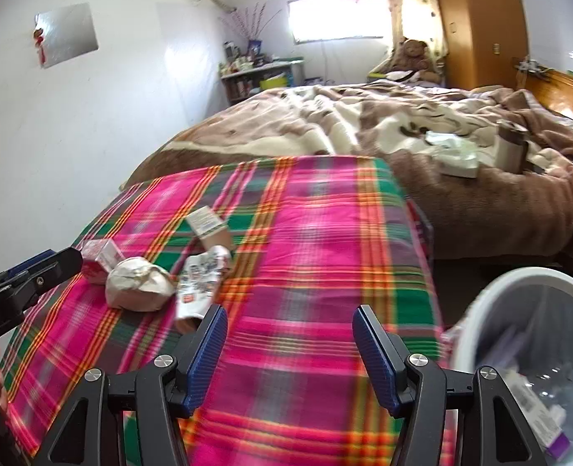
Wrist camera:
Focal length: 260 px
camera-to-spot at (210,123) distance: 33.7 inches
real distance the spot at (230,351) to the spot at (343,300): 3.9 inches
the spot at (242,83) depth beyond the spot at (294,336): 77.5 inches
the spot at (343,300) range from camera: 7.8 inches
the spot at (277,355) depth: 6.8 inches
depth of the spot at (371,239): 9.7 inches
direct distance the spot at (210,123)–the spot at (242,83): 65.6 inches
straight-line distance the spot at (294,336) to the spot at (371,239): 4.9 inches
